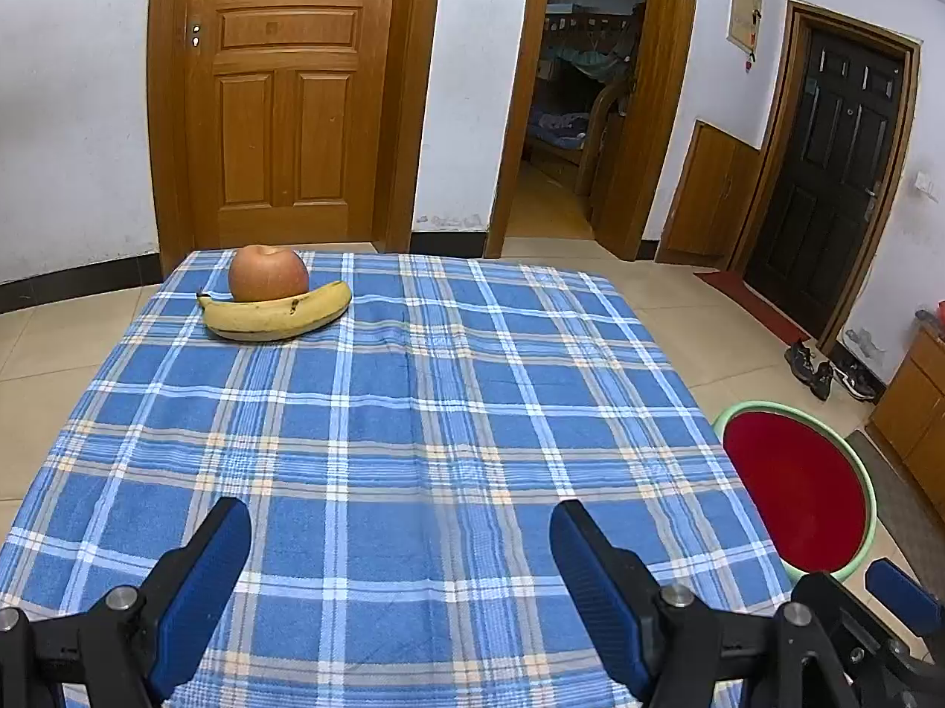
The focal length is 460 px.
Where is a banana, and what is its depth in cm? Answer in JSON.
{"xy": [263, 321], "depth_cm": 36.8}
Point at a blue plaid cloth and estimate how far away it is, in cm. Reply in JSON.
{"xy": [399, 683], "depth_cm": 18.6}
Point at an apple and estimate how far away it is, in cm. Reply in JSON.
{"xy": [263, 271], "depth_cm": 38.4}
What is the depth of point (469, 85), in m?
1.436
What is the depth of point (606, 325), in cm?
47.0
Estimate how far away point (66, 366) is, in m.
1.158
